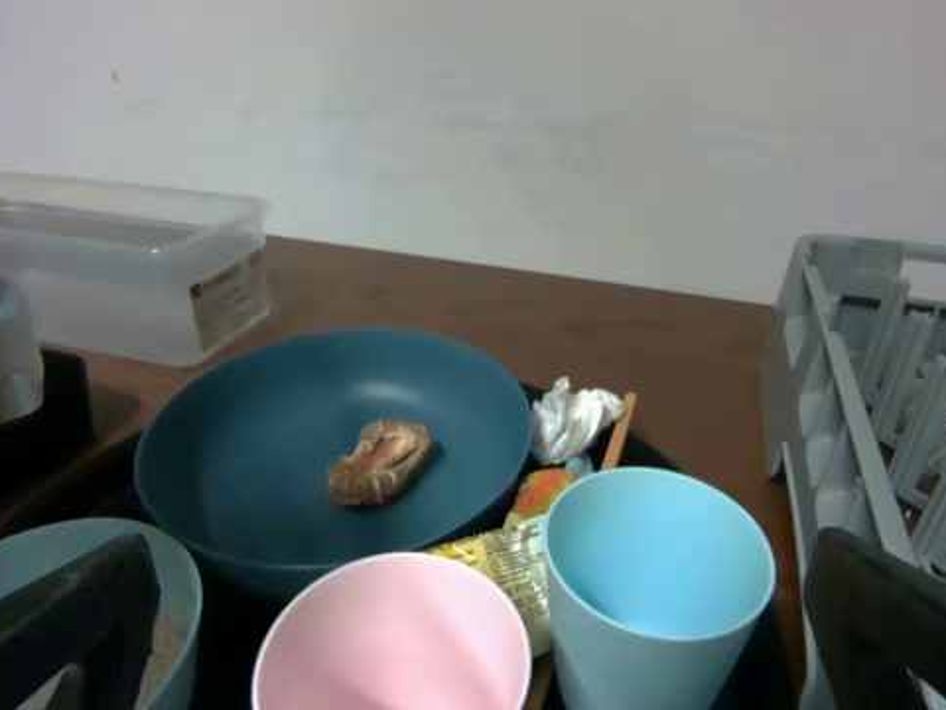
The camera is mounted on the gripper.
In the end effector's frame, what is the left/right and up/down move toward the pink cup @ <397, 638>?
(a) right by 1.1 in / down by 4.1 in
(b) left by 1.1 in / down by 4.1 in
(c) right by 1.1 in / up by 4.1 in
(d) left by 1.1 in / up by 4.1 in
(b)
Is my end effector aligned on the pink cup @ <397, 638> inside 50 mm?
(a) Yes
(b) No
(b)
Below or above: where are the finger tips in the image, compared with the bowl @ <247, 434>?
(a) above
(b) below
(b)
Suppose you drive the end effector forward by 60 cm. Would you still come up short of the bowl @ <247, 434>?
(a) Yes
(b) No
(b)
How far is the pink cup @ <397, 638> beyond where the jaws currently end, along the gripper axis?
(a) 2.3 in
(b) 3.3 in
(b)
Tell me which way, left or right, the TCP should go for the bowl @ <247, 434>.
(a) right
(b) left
(b)
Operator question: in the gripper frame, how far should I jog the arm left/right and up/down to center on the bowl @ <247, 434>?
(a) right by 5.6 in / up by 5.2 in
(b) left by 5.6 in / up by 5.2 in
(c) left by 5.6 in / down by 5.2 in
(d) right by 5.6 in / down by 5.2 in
(c)
